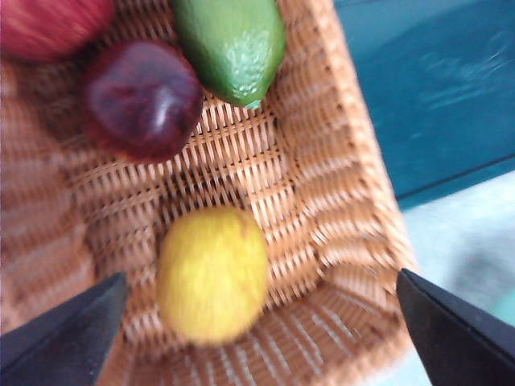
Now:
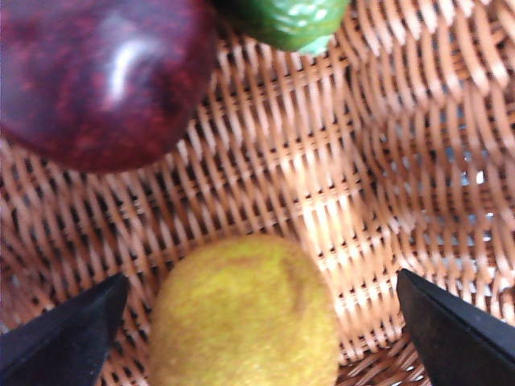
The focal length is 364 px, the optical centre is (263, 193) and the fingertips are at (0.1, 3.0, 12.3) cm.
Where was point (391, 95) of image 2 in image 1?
[297, 133]
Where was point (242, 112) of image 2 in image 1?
[214, 141]
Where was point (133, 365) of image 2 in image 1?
[147, 301]
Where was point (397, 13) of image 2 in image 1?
[295, 90]
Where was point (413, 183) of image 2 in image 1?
[313, 186]
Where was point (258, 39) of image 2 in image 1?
[224, 100]
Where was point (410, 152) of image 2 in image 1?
[310, 166]
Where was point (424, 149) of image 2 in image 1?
[315, 163]
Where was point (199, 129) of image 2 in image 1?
[188, 150]
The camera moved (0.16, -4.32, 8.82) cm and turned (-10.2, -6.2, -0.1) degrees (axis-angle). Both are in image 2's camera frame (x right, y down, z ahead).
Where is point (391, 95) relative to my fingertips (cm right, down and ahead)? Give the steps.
In image 1: (297, 133)
Lens distortion: small
Corrected for the turn = (297, 133) rotated by (10.2, 6.2, 0.1) degrees = (340, 62)
Disparity in x = 340 − 391 = -51 px
Pixels from centre = 340 − 263 = 77 px
Depth = (focal length × move right − pixels from centre × move ahead) ÷ disparity = (364 × 0.16 − 77 × 8.82) ÷ (-51) = (58.24 − 679.14) ÷ (-51) = -620.9 ÷ (-51) = 12.2 cm
Right of the camera = (x − centre x) × depth ÷ focal length = (391 − 263) × 12.2 ÷ 364 = 4.3 cm
Down from the camera = (y − centre y) × depth ÷ focal length = (95 − 193) × 12.2 ÷ 364 = -3.3 cm
Offset = (right, down, depth) − fingertips = (4.3, -3.3, 12.2) − (0.1, 3.0, 12.3) = (4.2, -6.3, -0.1) cm
Would the fingertips close on that exact spot? no
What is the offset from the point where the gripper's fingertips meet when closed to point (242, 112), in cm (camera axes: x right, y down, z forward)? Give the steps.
In image 1: (214, 141)
Lens distortion: small
Corrected for the turn = (214, 141) rotated by (10.2, 6.2, 0.1) degrees = (253, 73)
Disparity in y = 73 − 112 = -39 px
Pixels from centre = 73 − 193 = -120 px
Depth = (focal length × move down − pixels from centre × move ahead) ÷ disparity = (364 × (-4.32) − (-120) × 8.82) ÷ (-39) = (-1572.48 − (-1058.4)) ÷ (-39) = -514.08 ÷ (-39) = 13.2 cm
Right of the camera = (x − centre x) × depth ÷ focal length = (242 − 263) × 13.2 ÷ 364 = -0.8 cm
Down from the camera = (y − centre y) × depth ÷ focal length = (112 − 193) × 13.2 ÷ 364 = -2.9 cm
Offset = (right, down, depth) − fingertips = (-0.8, -2.9, 13.2) − (0.1, 3.0, 12.3) = (-0.9, -5.9, 0.9) cm
Would the fingertips close on that exact spot? no
